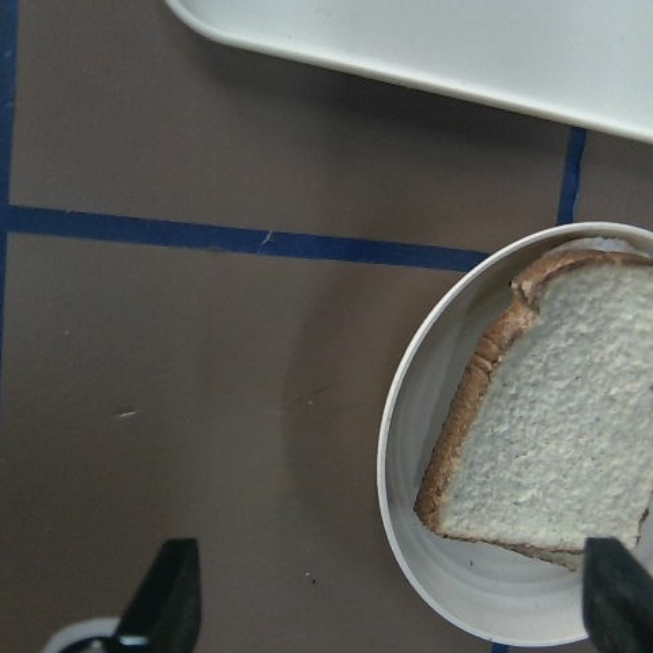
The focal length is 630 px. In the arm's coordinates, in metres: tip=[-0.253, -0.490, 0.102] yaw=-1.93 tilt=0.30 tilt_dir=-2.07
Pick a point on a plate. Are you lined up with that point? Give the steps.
Plate: pixel (506, 597)
Spot straight below the gripper: (287, 423)
Offset right in the image ≈ 0.101 m
Offset up in the image ≈ -0.097 m
Image right, in the arm's axes = (cos(yaw), sin(yaw)) = (cos(-1.93), sin(-1.93)) = (-0.352, -0.936)
Image up, in the arm's axes = (-sin(yaw), cos(yaw)) = (0.936, -0.352)
Move = offset right · image right + offset up · image up = 0.101 · (-0.352, -0.936) + (-0.097) · (0.936, -0.352) = (-0.126, -0.060) m
Target = tip + move = (-0.253, -0.490) + (-0.126, -0.060) = (-0.379, -0.550) m
Length of the move = √((-0.126)² + (-0.060)²) = 0.140 m
Lined up (within 0.02 m)? 0.140 ≥ 0.02, so no
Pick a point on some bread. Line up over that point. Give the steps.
Bread: pixel (582, 393)
Spot straight below the gripper: (287, 423)
Offset right in the image ≈ 0.118 m
Offset up in the image ≈ 0.011 m
Image right, in the arm's axes = (cos(yaw), sin(yaw)) = (cos(-1.93), sin(-1.93)) = (-0.352, -0.936)
Image up, in the arm's axes = (-sin(yaw), cos(yaw)) = (0.936, -0.352)
Move = offset right · image right + offset up · image up = 0.118 · (-0.352, -0.936) + 0.011 · (0.936, -0.352) = (-0.031, -0.114) m
Target = tip + move = (-0.253, -0.490) + (-0.031, -0.114) = (-0.284, -0.604) m
Length of the move = √((-0.031)² + (-0.114)²) = 0.118 m
Lined up already (within 0.02 m)? 0.118 ≥ 0.02, so no
